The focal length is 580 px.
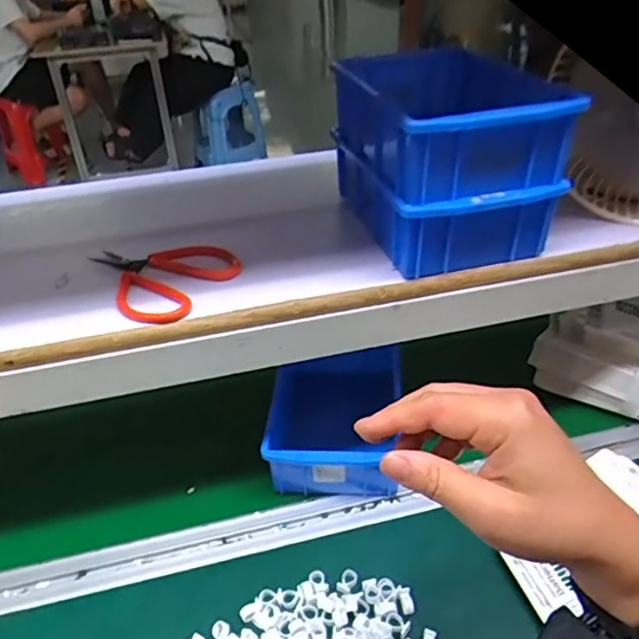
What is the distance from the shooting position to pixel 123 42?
2485 mm

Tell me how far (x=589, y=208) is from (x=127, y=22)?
2.604 m

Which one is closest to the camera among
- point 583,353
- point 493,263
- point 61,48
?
point 493,263

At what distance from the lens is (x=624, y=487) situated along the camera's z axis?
1.778 feet

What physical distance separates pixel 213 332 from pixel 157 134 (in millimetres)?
2442

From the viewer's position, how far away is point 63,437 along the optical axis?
816mm

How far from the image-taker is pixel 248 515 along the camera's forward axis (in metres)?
0.544

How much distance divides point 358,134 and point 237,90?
2.378 meters

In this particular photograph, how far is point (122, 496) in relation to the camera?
84.9 centimetres

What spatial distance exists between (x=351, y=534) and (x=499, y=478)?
268 mm

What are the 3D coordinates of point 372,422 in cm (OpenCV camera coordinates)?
(2.8, 5.5, 30.9)

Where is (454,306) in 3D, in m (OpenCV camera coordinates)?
(0.120, -0.012, 0.520)

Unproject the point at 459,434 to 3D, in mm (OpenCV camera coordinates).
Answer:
(69, 56, 286)

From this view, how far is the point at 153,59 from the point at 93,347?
233.9cm

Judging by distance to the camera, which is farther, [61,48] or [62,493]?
[61,48]

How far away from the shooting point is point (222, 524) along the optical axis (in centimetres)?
54.2

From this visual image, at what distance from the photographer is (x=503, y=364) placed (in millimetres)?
653

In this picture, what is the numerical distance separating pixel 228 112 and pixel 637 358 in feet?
8.186

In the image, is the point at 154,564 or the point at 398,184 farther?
the point at 154,564

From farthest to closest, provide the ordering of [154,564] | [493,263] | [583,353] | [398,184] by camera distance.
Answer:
[583,353] → [154,564] → [493,263] → [398,184]

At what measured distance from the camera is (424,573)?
47.6cm

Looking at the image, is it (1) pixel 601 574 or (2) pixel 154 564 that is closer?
(1) pixel 601 574

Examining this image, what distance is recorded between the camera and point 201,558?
522 millimetres
